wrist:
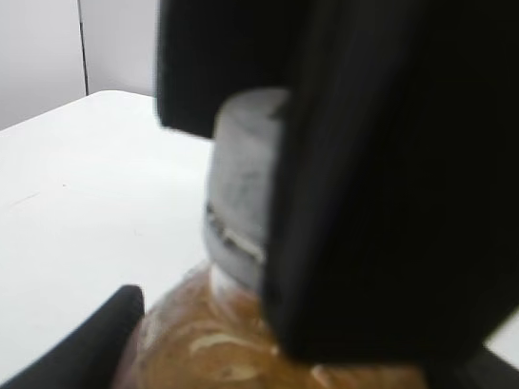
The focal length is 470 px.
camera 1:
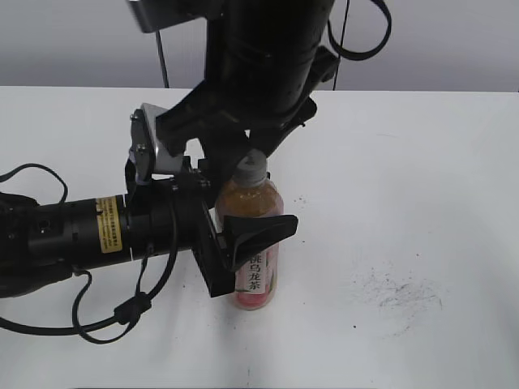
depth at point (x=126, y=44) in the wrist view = 685 mm
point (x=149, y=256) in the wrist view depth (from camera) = 372 mm
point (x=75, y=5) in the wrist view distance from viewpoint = 670 mm
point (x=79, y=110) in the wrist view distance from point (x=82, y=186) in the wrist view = 238 mm
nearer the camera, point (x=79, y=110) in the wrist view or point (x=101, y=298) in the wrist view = point (x=101, y=298) in the wrist view
